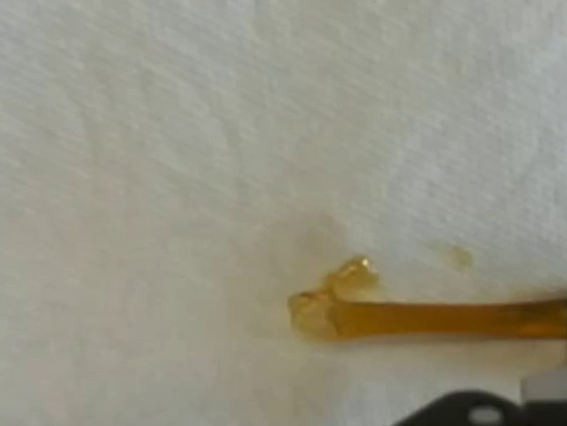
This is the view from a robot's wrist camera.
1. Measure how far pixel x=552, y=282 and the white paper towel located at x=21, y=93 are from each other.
The straight-line distance between pixel x=552, y=282 and the white paper towel located at x=21, y=93 is 4.1 inches.
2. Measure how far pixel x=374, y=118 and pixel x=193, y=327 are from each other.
The straight-line distance between pixel x=374, y=118 and pixel x=193, y=327 is 2.2 inches.
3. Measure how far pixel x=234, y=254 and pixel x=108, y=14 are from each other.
The straight-line distance between pixel x=234, y=254 and pixel x=108, y=14 is 1.9 inches.
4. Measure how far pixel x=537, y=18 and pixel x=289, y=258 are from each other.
The straight-line distance between pixel x=537, y=18 and pixel x=289, y=258 is 2.5 inches.
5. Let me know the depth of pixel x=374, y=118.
The camera sees pixel x=374, y=118 at a depth of 6.7 inches.
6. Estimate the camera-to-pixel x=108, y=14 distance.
Relative to the camera, pixel x=108, y=14 sits at a depth of 6.9 inches.
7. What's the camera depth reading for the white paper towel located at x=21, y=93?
Looking through the camera, the white paper towel located at x=21, y=93 is about 7.1 inches away.
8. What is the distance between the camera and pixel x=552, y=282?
Pixel x=552, y=282 is at a depth of 6.7 inches.
